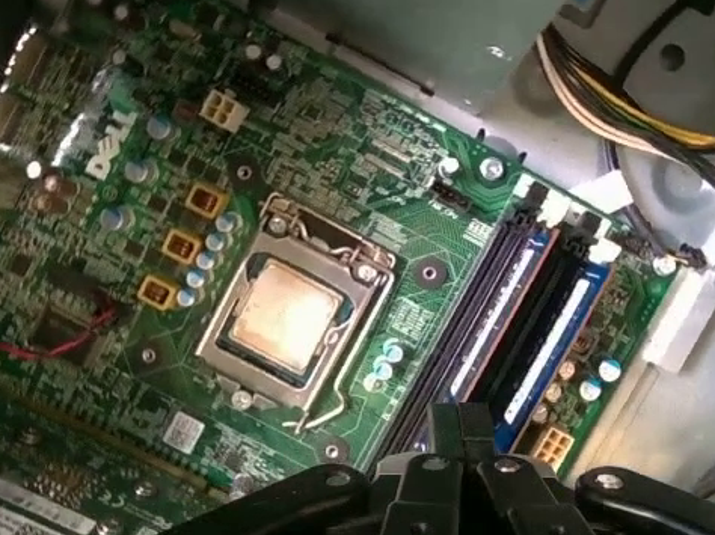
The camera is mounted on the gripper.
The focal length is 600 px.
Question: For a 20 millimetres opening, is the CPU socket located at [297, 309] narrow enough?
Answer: no

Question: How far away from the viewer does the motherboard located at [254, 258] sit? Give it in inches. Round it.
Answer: roughly 8 inches

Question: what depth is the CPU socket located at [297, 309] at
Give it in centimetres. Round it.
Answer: roughly 21 centimetres

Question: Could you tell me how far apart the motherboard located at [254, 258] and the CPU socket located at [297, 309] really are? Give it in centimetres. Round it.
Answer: roughly 2 centimetres

